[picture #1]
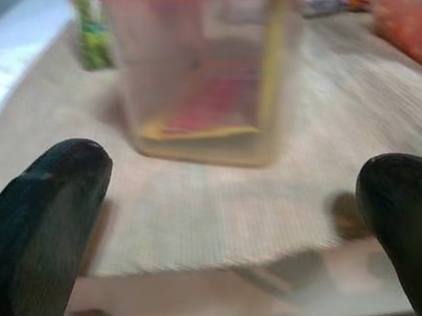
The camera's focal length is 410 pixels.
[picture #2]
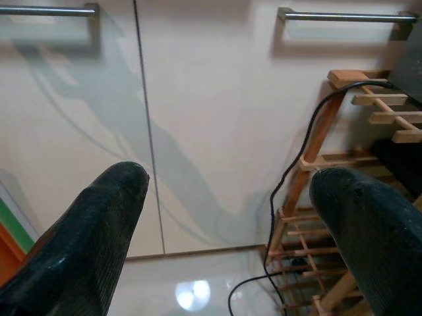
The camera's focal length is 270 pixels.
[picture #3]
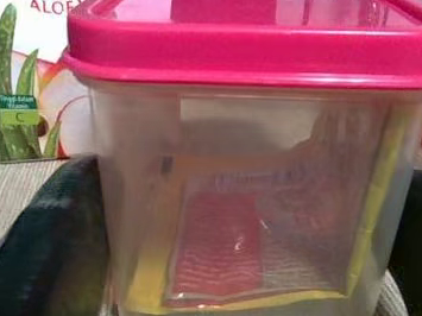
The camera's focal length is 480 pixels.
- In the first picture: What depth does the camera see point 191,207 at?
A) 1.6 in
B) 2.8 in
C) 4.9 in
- C
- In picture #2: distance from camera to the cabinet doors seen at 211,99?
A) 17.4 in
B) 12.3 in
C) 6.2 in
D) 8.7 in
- A
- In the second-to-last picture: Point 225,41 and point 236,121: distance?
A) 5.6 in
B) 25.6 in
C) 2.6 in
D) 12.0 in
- A
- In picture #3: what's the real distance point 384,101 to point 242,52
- 0.8 in.
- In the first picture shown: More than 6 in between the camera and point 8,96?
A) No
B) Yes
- B
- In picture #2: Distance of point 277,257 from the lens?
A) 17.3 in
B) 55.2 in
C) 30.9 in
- C
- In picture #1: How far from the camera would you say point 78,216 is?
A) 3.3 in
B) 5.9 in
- A
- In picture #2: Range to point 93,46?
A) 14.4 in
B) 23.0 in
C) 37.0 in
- A
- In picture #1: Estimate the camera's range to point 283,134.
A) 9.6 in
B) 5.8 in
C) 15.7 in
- B
